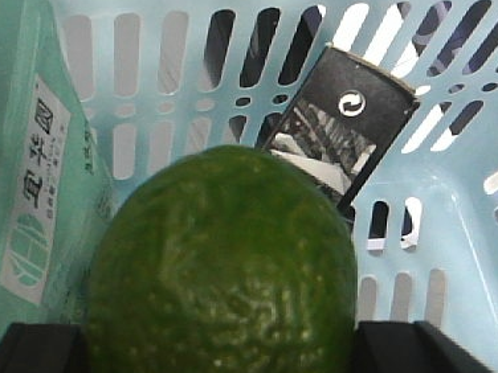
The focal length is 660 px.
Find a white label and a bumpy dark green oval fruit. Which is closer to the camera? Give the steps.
White label: at (36, 203), depth ≈ 19.1 cm
Bumpy dark green oval fruit: at (220, 337), depth ≈ 10.3 cm
Compare the depths: 10.3 < 19.1
Closer to the camera: bumpy dark green oval fruit
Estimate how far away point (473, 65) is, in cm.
28.9
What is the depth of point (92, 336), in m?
0.114
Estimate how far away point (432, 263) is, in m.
0.360
